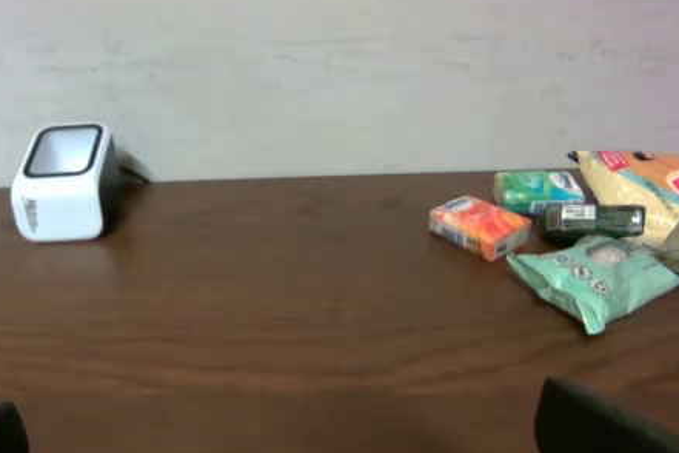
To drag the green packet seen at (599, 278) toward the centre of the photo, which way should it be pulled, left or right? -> left
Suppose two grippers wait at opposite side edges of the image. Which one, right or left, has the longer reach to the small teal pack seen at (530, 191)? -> left
